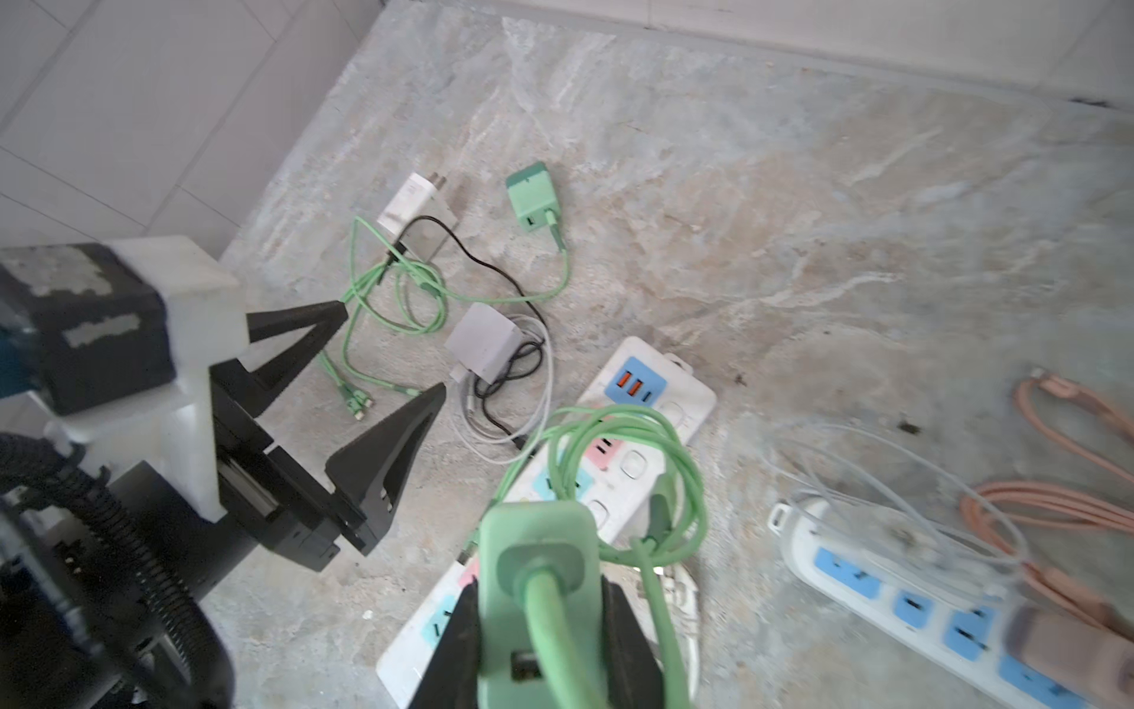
Prompt: Identify the plug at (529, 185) and give its position relative to the camera as x, y, z in centimeters, using the axes x right, y down, z forward.
Response: (-1.6, -17.0, 36.8)

Prompt: Tell me the coordinates of the power strip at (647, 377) in the camera's frame of reference, where the axes are x right, y down, z forward, in centimeters.
Response: (7.4, -0.2, 29.1)

